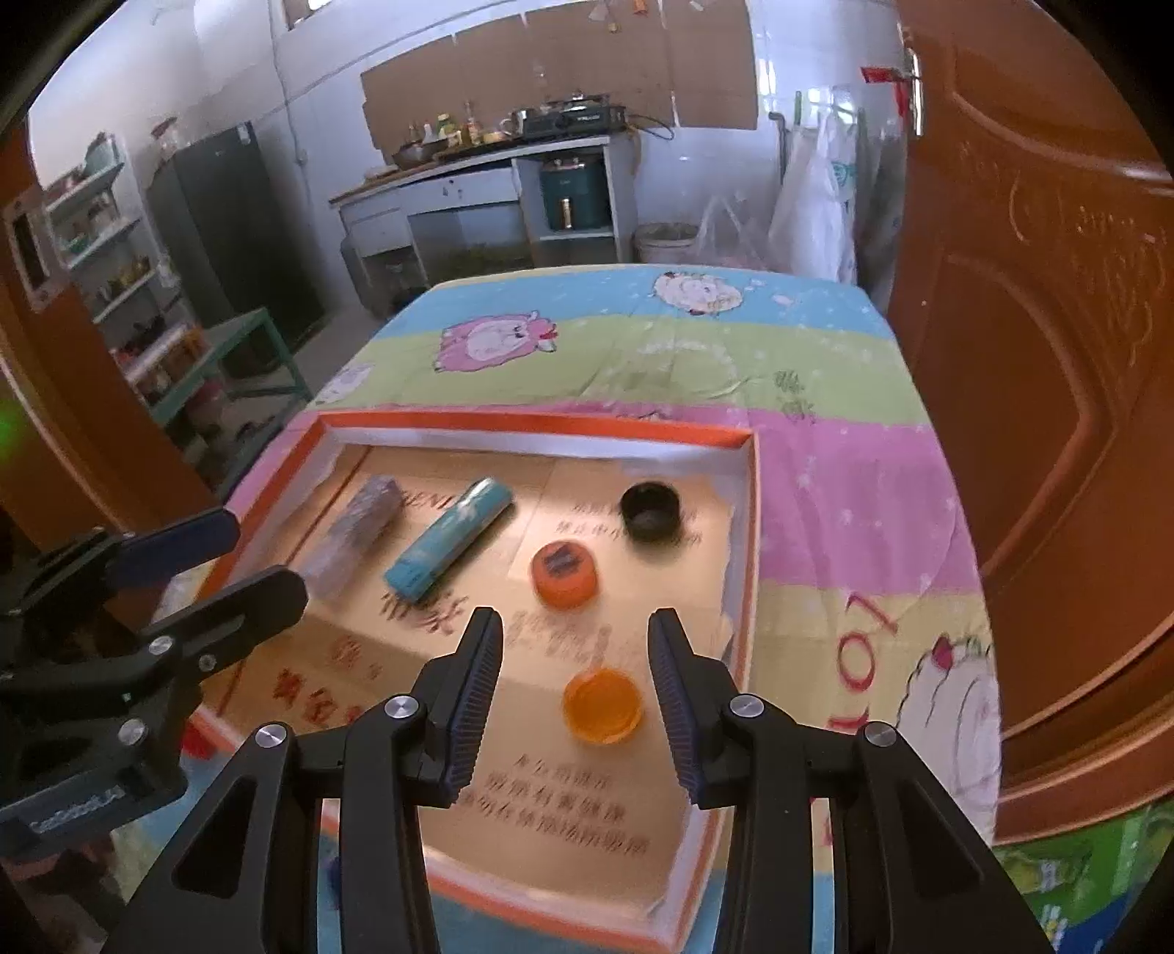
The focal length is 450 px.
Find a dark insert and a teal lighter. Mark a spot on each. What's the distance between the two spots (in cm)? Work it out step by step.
Dark insert: pixel (651, 511), depth ≈ 21.3 cm
Teal lighter: pixel (452, 536), depth ≈ 22.1 cm
Difference in the image plane ≈ 9.9 cm
Depth difference = 22.1 - 21.3 = 0.8 cm
Distance = √(difference in the image plane² + depth difference²) = √(9.9² + 0.8²) = 9.9 cm
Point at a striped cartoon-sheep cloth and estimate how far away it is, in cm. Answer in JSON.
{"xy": [844, 456], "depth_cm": 23.9}
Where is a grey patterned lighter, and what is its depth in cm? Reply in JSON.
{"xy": [360, 533], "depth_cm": 23.2}
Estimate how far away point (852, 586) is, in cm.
18.6
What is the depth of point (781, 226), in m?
1.07
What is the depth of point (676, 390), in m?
0.30
